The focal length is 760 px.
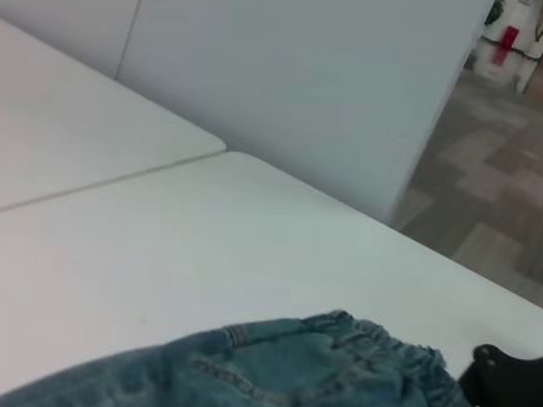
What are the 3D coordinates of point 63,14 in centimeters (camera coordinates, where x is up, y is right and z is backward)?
(23.8, -26.0, -97.4)

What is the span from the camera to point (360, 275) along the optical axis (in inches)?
26.36

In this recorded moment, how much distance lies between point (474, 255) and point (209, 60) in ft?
6.538

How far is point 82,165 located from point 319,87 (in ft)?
1.005

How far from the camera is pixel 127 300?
1.652 ft

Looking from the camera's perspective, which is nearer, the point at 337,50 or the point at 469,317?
the point at 469,317

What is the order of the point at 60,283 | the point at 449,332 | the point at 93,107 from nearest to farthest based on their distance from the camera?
the point at 60,283
the point at 449,332
the point at 93,107

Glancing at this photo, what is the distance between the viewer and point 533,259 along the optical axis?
9.491ft

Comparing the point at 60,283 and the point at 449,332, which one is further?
the point at 449,332

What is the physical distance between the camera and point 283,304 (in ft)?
1.881

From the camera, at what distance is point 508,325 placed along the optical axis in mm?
685

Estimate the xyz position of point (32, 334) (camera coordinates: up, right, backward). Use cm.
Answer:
(-7.3, -13.3, -43.8)

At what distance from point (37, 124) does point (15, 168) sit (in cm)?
10.9

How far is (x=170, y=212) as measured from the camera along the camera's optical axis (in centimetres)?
64.7

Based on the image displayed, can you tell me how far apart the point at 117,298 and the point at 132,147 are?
0.924 ft

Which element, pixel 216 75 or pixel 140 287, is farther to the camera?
pixel 216 75

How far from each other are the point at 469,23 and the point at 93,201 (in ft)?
1.395

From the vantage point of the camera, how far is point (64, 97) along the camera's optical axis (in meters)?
0.815

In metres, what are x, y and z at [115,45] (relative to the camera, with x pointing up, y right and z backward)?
(0.196, -0.193, -0.955)

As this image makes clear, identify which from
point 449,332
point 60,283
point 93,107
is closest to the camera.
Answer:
point 60,283

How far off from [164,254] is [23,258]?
4.24 inches

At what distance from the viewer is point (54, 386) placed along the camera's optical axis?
0.377m

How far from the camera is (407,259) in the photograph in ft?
2.438
